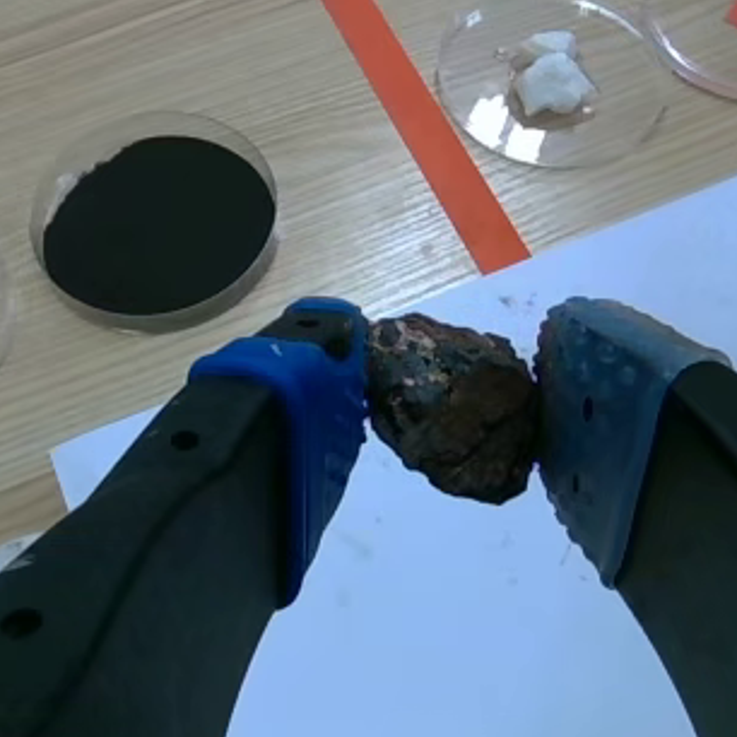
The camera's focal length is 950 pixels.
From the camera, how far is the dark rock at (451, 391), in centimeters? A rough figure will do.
14
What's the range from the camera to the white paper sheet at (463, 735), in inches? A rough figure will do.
11
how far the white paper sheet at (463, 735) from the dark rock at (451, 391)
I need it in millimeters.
167
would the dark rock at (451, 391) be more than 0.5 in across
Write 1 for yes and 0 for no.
1
